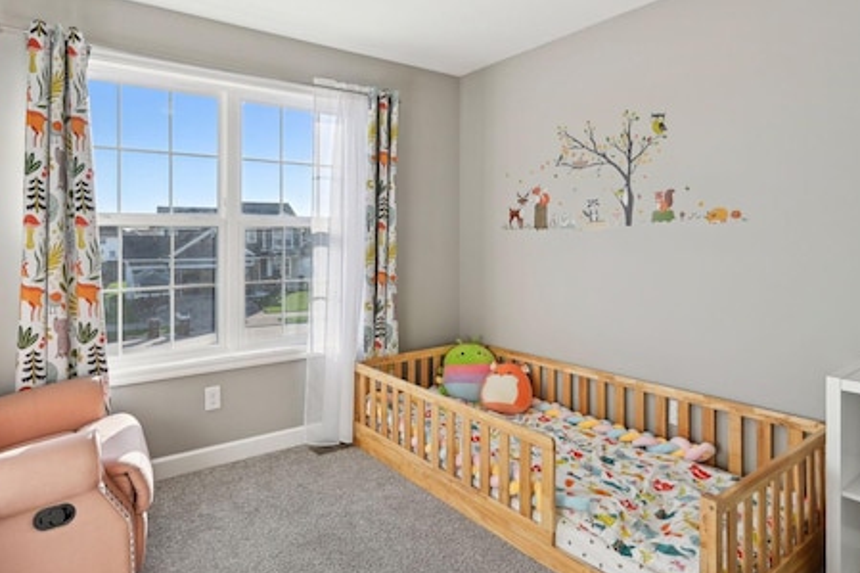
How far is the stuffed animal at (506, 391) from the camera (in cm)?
289.1
